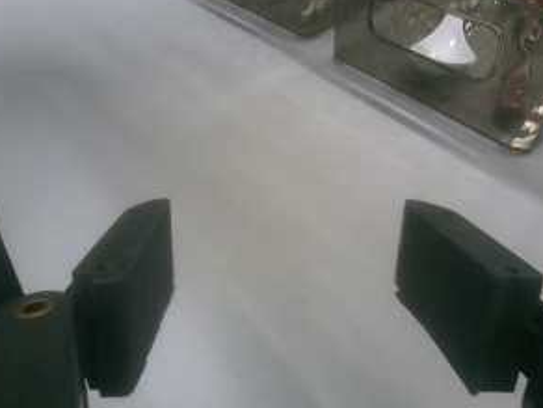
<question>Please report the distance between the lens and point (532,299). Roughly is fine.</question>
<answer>~3 inches</answer>
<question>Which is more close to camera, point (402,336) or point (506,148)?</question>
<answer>point (402,336)</answer>
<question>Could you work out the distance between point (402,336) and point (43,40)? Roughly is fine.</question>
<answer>~14 inches</answer>
